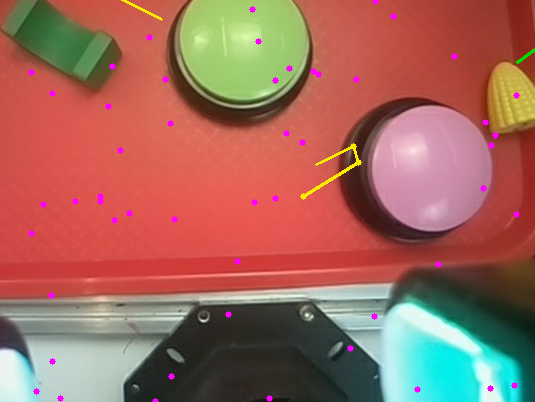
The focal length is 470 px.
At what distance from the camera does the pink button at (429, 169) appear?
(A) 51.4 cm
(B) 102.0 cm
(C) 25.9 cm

C

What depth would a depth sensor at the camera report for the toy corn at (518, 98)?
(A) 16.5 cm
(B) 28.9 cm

B

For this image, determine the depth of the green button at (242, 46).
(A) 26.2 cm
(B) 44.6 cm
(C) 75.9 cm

A

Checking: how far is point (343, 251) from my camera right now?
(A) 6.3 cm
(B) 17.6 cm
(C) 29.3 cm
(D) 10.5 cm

C

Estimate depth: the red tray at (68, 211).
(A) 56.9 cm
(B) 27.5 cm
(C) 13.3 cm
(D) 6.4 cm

B

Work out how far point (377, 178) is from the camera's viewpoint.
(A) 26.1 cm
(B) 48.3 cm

A

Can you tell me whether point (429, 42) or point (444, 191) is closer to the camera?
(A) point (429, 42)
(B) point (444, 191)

B

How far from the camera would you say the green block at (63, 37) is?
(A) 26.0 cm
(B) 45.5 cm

A

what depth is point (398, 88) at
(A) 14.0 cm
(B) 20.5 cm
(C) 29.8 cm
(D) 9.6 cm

C

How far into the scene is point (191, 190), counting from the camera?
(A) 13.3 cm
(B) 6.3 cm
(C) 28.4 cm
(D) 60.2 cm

C

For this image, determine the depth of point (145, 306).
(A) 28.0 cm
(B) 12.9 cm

A

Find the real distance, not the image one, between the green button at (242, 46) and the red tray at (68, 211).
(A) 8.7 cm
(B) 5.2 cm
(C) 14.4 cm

C

